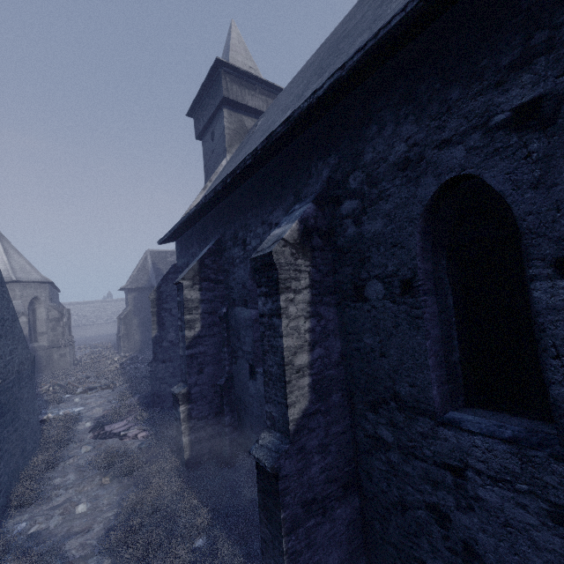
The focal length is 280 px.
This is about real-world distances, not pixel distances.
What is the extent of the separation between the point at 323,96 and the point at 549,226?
3143 millimetres

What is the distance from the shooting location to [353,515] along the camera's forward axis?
4.25 metres

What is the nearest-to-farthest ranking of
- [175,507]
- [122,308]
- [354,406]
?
1. [354,406]
2. [175,507]
3. [122,308]

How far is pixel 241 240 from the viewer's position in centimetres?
712

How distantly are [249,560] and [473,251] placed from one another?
224 inches

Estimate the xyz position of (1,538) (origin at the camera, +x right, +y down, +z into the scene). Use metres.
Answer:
(-5.26, 4.82, 5.29)

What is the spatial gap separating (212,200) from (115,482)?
7.76 metres

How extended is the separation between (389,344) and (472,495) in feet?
5.73

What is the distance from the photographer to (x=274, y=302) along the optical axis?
160 inches

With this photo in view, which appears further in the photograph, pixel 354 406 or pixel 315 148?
pixel 315 148

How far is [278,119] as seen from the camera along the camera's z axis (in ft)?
23.8

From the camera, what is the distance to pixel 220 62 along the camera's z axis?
42.5ft

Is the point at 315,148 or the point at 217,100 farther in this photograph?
the point at 217,100

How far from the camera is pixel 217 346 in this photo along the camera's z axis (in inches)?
305

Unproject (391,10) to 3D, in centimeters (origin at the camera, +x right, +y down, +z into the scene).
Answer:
(160, -397, 412)

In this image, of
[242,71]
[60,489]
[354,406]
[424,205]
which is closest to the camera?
[424,205]

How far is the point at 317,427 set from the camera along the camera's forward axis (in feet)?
13.3

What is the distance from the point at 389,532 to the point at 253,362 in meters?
4.00

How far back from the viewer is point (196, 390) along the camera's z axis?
7301 millimetres

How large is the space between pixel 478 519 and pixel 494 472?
23.9 inches

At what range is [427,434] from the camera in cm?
339

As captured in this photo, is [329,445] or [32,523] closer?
[329,445]

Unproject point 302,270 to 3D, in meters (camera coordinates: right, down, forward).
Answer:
(0.31, -0.17, 4.23)
